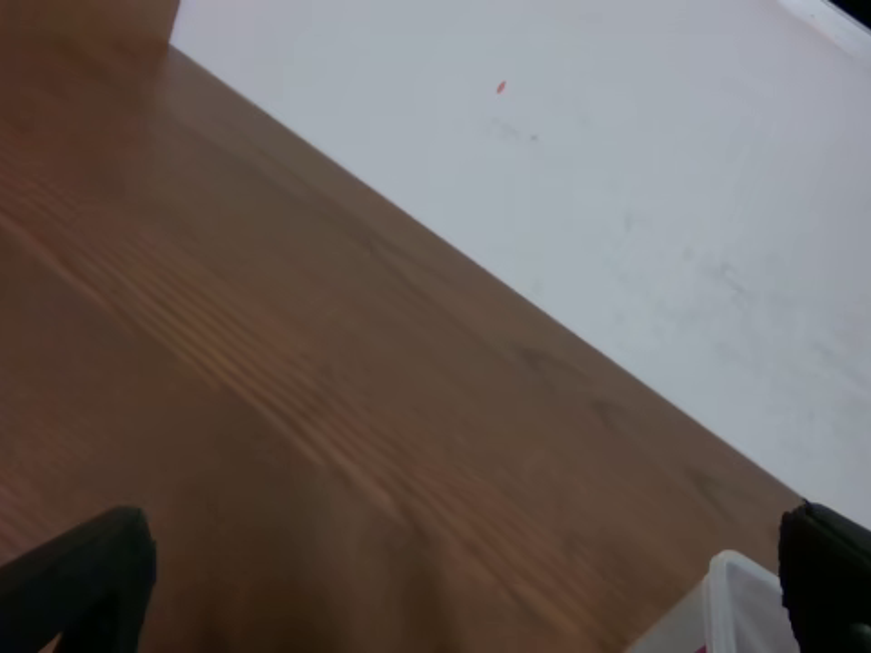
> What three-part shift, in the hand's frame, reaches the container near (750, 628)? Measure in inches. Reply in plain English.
You'd move 5.7 inches to the right, 8.7 inches down and 5.8 inches forward.
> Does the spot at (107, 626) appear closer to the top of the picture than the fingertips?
No.
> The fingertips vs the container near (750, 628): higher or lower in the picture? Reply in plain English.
The fingertips are higher in the picture.
